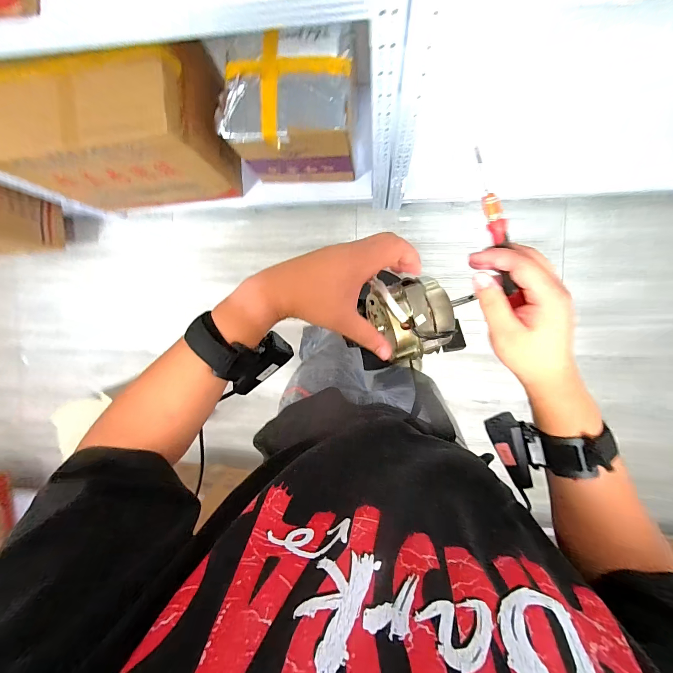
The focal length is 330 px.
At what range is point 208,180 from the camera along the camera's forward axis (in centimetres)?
112.4

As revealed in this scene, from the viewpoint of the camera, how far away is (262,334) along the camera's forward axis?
29.6 centimetres

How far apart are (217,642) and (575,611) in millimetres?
229

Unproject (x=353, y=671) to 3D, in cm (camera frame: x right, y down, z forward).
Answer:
(0.9, 17.2, 16.9)

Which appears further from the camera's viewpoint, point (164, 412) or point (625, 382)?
point (625, 382)

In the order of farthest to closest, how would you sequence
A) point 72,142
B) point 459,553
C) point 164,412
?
point 72,142
point 164,412
point 459,553

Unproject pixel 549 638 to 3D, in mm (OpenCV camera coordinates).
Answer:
(121, 172, 187)

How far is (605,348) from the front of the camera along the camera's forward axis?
5.349ft

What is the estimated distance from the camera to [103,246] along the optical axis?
1537 mm

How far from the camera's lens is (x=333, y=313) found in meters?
0.293

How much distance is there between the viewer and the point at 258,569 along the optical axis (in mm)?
210

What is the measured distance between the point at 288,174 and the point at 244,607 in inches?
46.99

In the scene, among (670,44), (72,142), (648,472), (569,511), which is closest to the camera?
(569,511)

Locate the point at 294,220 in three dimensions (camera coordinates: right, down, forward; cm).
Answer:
(-18.7, -51.7, 147.1)

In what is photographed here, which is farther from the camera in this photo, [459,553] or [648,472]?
[648,472]

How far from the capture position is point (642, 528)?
26.8 cm

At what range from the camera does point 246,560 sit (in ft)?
0.711

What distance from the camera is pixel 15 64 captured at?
2.609 feet

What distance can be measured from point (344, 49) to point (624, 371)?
1.788 m

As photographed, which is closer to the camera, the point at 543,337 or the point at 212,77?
the point at 543,337

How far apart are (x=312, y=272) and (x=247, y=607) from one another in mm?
235

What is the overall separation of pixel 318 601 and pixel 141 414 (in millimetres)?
194

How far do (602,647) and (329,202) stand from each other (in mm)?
1452
